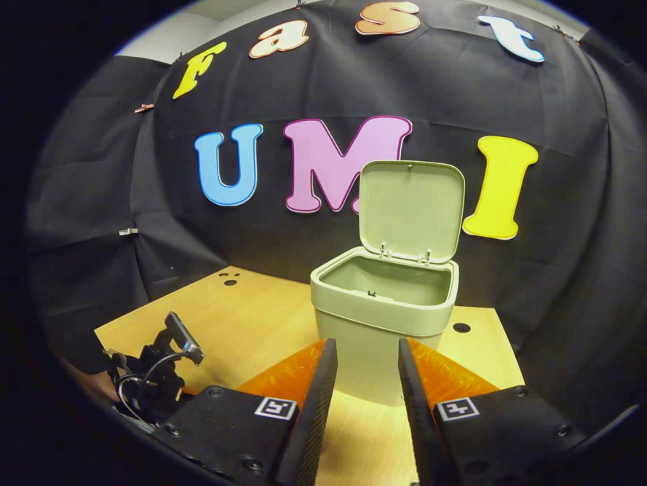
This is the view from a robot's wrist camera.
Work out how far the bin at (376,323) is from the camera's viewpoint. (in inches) The bin at (376,323) sits about 10.5in away.
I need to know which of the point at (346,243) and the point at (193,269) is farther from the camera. The point at (193,269), it's more distant.
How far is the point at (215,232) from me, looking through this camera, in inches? The point at (215,232) sits about 34.7in away.
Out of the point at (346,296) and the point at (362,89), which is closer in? The point at (346,296).
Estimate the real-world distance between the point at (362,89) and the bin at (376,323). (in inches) The distance is about 23.4in.
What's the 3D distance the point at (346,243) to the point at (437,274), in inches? Roughly 13.1in in a straight line.
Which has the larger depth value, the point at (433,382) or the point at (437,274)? My answer is the point at (437,274).
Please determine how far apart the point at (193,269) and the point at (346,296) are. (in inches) About 36.7in.
